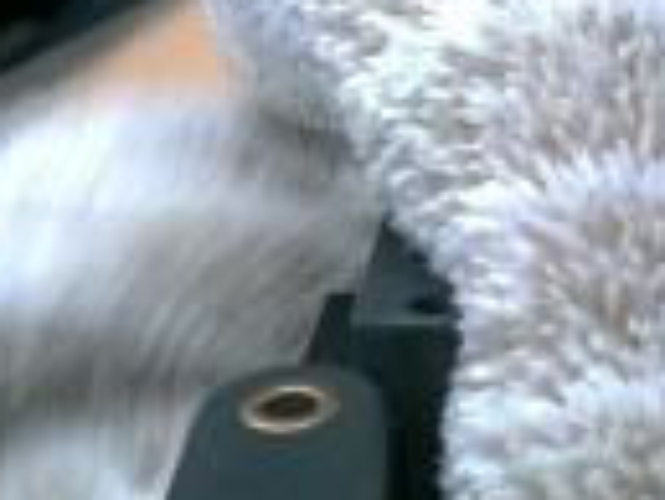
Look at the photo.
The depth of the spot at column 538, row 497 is 2.7 inches.
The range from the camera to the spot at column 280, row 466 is 2.9 inches.
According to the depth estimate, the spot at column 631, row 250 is 2.9 inches from the camera.
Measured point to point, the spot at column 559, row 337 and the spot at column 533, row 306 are 0.1 inches apart.
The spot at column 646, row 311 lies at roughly 2.8 inches from the camera.
